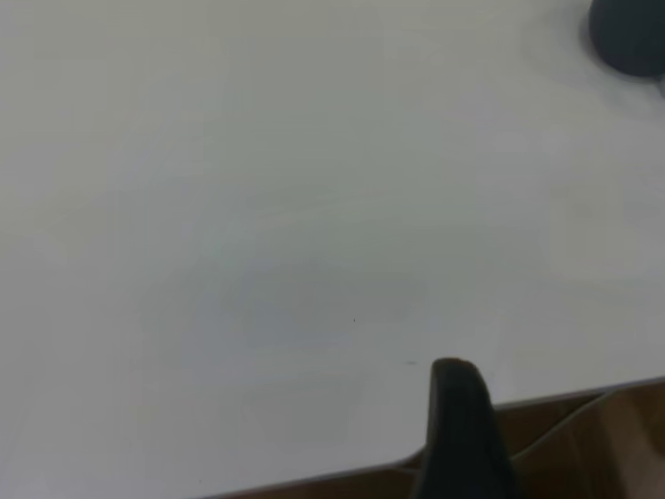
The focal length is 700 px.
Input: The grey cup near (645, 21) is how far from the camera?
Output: Roughly 52.4 centimeters.
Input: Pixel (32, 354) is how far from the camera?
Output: Roughly 47.7 centimeters.
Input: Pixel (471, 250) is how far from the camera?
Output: Roughly 50.5 centimeters.
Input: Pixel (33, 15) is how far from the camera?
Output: Roughly 61.2 centimeters.
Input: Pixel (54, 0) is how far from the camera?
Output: Roughly 61.9 centimeters.
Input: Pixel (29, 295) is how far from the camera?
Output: Roughly 49.6 centimeters.
